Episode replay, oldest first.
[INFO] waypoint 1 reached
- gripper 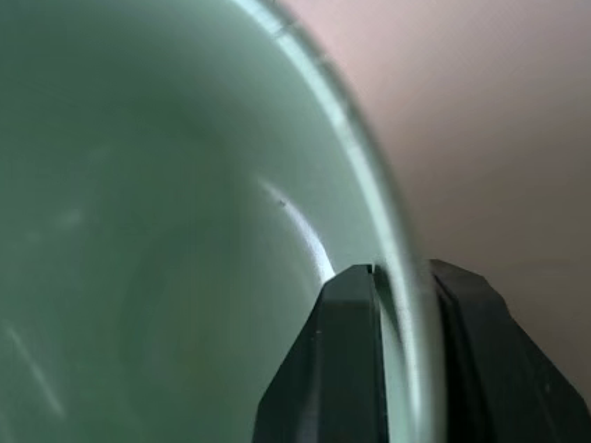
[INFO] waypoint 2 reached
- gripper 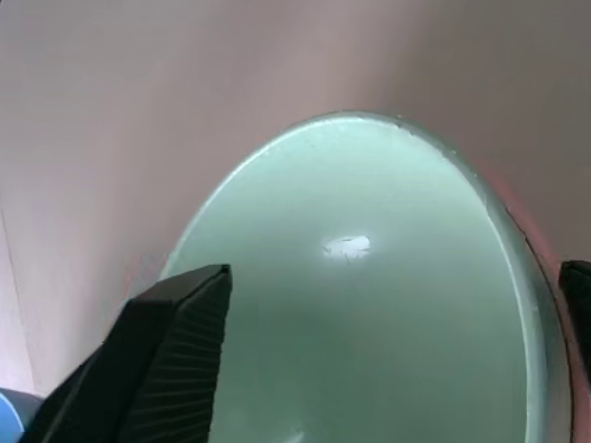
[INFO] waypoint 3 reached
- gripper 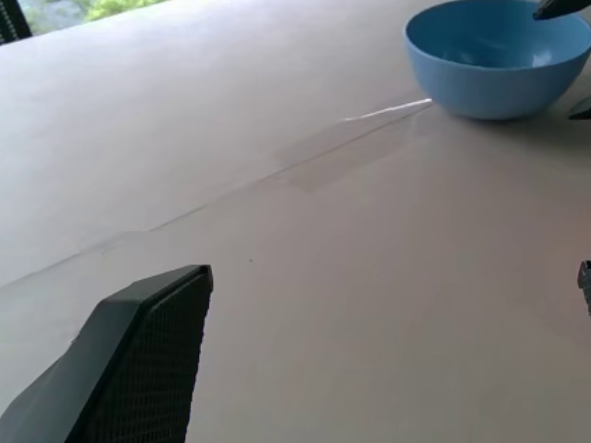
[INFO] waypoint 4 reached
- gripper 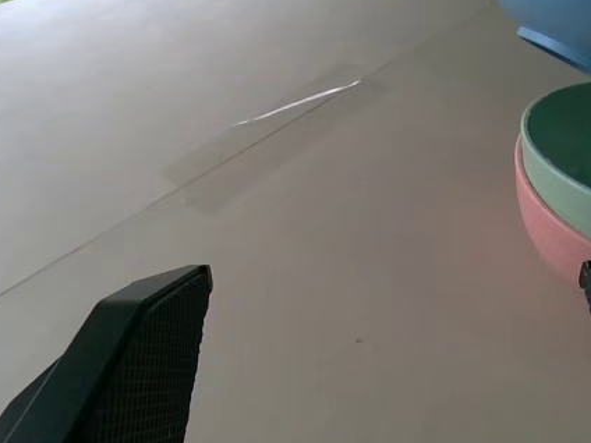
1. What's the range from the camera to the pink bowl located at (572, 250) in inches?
approx. 8.3 in
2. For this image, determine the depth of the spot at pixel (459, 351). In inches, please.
approx. 9.2 in
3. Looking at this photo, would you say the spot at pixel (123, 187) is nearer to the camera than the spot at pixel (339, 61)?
yep
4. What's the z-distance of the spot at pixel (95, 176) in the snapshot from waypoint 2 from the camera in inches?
approx. 14.1 in
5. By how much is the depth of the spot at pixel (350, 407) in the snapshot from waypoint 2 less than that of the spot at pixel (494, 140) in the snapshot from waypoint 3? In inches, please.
7.5 in
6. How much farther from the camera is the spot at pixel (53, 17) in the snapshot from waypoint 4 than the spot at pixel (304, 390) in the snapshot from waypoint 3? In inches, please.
12.5 in
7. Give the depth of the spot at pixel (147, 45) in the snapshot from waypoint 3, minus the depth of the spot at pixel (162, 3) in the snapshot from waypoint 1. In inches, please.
18.5 in
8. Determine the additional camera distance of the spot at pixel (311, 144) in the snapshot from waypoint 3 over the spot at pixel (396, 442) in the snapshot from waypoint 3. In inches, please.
approx. 6.9 in
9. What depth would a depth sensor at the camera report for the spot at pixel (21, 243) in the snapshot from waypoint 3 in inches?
approx. 13.2 in
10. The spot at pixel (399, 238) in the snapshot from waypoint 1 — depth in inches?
approx. 2.6 in
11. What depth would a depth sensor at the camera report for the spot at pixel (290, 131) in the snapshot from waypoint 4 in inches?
approx. 14.6 in
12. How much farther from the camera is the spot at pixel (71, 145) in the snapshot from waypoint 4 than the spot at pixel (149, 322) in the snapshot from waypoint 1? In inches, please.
9.9 in
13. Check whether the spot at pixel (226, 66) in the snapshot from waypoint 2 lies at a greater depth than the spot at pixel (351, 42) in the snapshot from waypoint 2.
yep
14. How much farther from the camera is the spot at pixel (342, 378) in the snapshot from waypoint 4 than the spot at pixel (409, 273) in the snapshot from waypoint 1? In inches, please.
6.5 in
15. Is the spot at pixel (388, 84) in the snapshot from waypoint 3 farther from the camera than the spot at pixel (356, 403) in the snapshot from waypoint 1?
yep
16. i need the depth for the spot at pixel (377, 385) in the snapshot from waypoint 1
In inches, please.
approx. 2.4 in
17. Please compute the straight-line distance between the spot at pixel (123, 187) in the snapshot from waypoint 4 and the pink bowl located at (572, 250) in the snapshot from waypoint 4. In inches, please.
approx. 10.1 in
